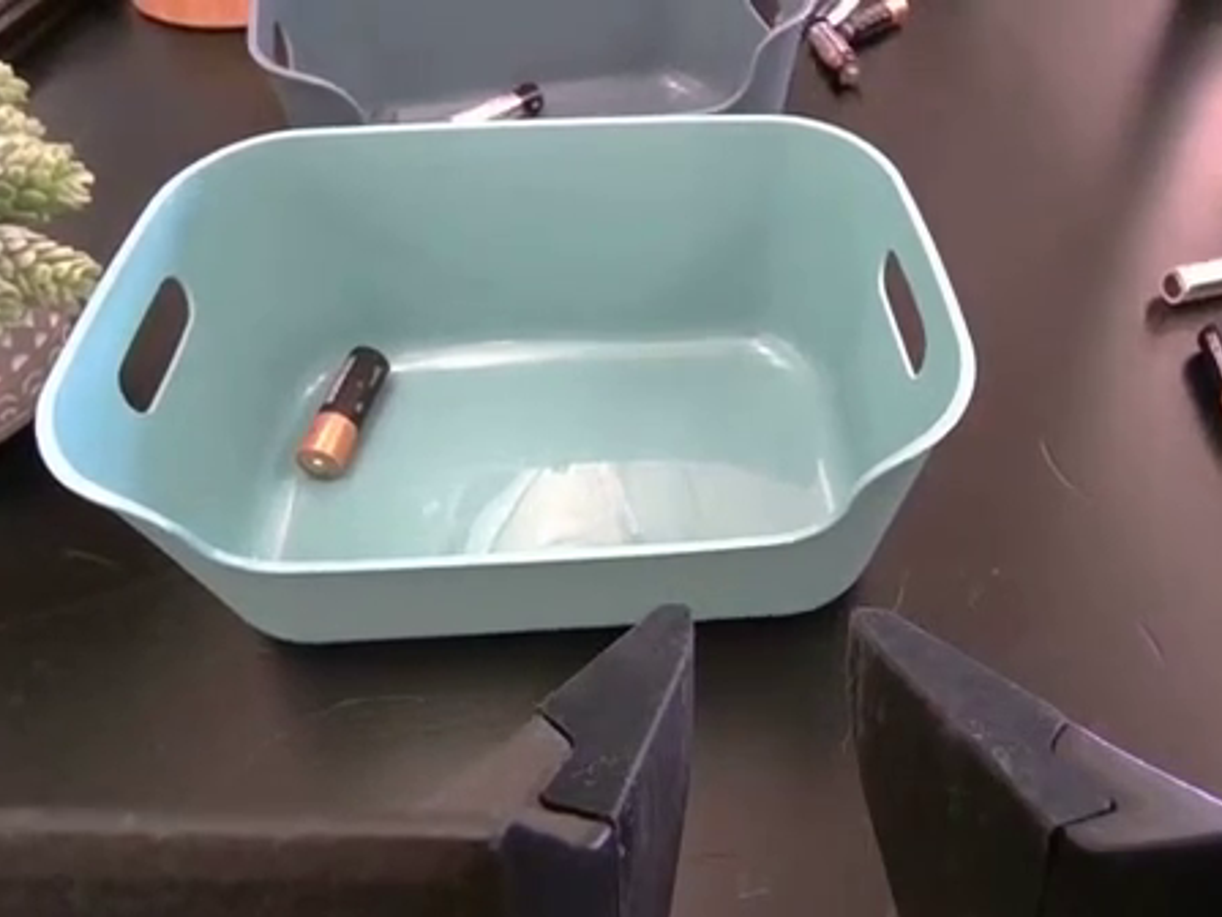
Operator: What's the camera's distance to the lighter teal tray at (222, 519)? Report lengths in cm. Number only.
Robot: 24.2
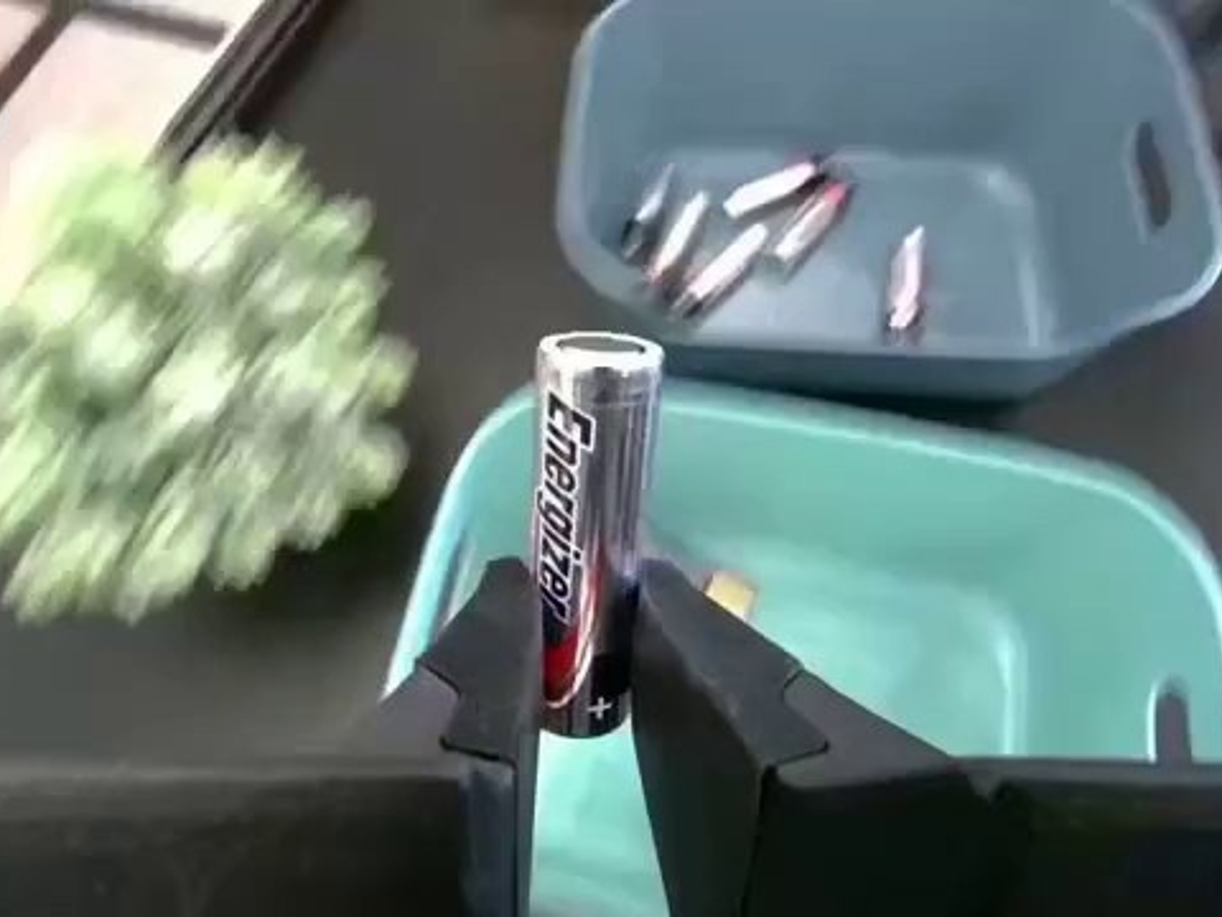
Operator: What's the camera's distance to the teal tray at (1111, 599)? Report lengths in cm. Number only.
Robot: 25.0
